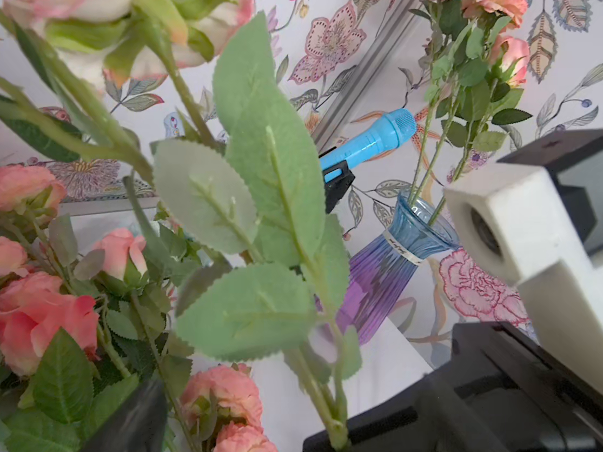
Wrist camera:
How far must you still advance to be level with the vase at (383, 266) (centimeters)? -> 34.3 cm
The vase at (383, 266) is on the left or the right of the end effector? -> right
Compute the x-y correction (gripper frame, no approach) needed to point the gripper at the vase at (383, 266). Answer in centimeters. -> 12.3 cm right, 22.1 cm down
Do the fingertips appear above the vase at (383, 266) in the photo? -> no
